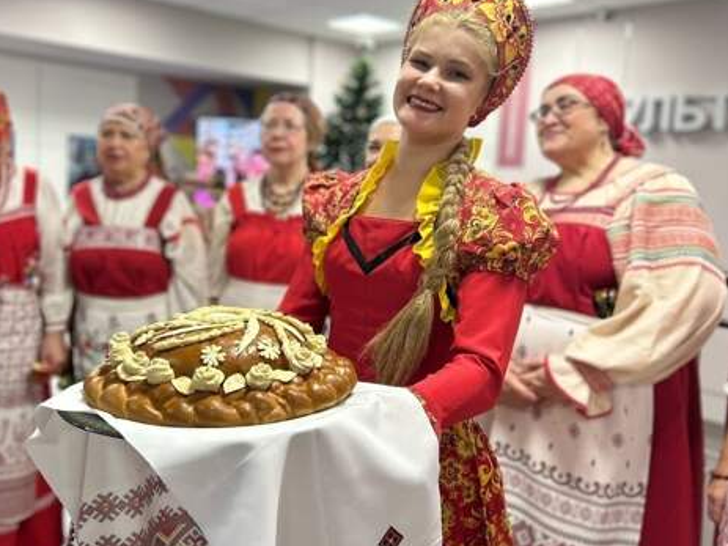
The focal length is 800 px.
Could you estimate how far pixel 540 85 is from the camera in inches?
326

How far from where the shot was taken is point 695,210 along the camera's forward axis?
6.88 ft

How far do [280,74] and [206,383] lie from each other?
8.79m

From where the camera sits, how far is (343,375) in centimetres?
109

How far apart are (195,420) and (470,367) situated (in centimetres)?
41

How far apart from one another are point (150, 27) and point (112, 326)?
5972 millimetres

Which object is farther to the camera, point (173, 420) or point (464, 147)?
point (464, 147)

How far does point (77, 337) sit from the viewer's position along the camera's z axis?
2948mm

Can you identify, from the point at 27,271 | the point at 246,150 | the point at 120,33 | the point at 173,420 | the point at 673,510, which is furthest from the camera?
the point at 246,150

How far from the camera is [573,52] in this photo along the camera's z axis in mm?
8032

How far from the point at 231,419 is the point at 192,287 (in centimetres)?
212

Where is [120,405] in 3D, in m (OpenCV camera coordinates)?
(-0.30, 0.16, 0.98)

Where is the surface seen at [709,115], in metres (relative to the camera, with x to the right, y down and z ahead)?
(3.00, -1.37, 7.09)

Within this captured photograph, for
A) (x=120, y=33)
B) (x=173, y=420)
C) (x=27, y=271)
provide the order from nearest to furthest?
(x=173, y=420) < (x=27, y=271) < (x=120, y=33)

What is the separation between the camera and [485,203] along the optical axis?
1280 millimetres

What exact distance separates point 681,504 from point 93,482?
5.39 feet

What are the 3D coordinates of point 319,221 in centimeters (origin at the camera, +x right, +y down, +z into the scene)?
(-8, -9, 145)

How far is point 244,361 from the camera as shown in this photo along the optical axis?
1039 millimetres

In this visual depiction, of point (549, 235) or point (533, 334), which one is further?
point (533, 334)

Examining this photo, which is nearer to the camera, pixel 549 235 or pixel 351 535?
pixel 351 535

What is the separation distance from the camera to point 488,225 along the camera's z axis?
125cm

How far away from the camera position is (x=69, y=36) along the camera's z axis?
7.53 m

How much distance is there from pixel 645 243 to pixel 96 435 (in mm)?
1506
